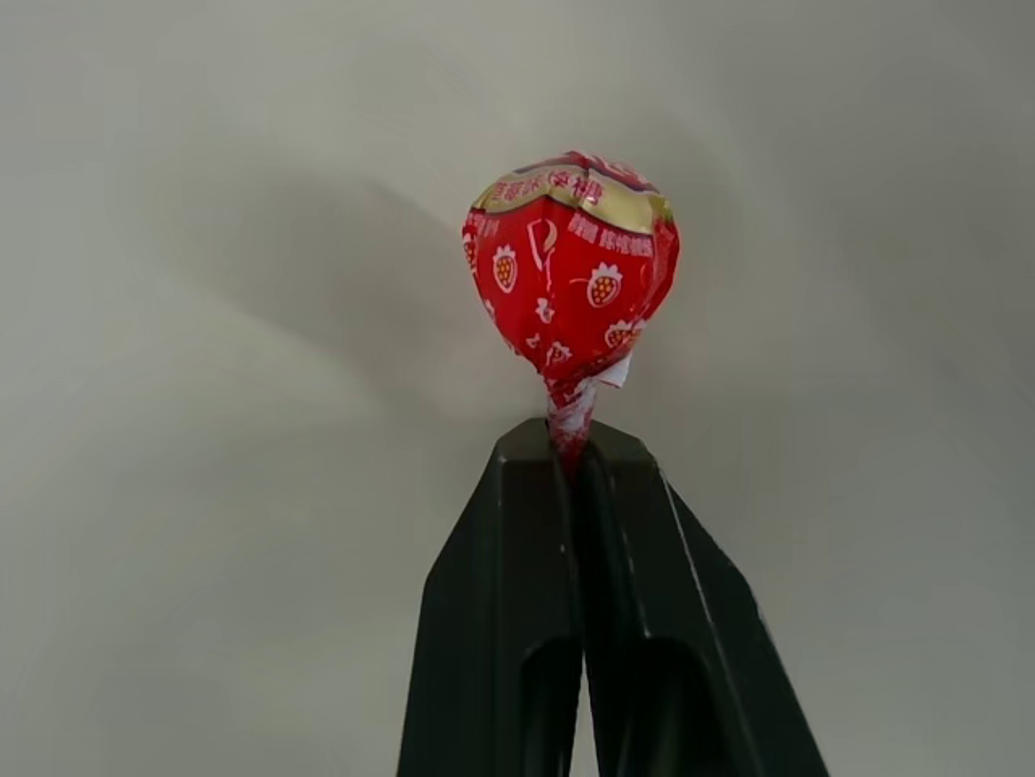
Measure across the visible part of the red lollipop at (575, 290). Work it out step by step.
Physical size ≈ 2.6 cm
Endpoints: (499, 331), (678, 236)
Size in the image = √((678 - 499)² + (331 - 236)²) = 203 px
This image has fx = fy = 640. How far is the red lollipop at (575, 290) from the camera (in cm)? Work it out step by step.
Distance = focal length · physical size / size in the image = 640 · 2.6 / 203 = 8.2 cm
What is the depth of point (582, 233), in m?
0.075
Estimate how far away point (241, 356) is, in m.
0.102
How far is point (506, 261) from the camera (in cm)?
8.0
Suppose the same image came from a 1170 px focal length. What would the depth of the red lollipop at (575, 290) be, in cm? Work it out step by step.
Distance = focal length · physical size / size in the image = 1170 · 2.6 / 203 = 15.0 cm
